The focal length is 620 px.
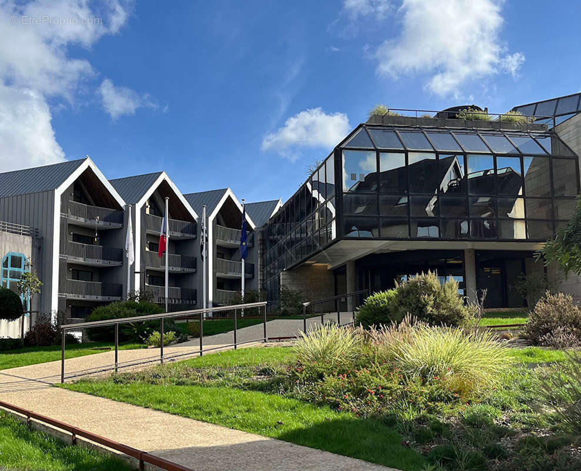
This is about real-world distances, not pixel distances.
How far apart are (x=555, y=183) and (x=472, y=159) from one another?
13.1 ft

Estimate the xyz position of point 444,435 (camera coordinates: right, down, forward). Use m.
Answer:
(1.69, 2.20, 6.80)

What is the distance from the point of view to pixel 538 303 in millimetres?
15523

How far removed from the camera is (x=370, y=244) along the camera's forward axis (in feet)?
85.2

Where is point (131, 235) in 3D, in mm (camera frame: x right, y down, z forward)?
(-9180, -17, 35688)

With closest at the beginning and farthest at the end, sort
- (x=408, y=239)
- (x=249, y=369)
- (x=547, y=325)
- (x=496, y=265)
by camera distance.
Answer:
(x=249, y=369), (x=547, y=325), (x=408, y=239), (x=496, y=265)

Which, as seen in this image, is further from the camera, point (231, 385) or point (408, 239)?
point (408, 239)

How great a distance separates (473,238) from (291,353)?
15038 mm

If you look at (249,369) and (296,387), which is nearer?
(296,387)

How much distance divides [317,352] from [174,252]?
35.7 meters

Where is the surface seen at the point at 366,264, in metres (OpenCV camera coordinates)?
(3.78, 1.45, 30.70)

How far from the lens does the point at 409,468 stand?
589 cm

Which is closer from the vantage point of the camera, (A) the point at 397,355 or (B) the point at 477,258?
(A) the point at 397,355

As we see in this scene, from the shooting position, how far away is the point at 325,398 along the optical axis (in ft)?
28.3

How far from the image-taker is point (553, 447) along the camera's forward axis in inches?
241

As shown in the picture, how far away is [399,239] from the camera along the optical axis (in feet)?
82.1

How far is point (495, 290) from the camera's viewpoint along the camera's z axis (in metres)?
29.5

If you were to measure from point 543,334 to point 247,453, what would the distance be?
10255mm

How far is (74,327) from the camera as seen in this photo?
40.1 feet

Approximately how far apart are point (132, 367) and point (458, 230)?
16441mm

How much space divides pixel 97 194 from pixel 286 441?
34.6 meters

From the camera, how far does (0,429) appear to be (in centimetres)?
810

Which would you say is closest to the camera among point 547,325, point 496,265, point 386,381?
point 386,381
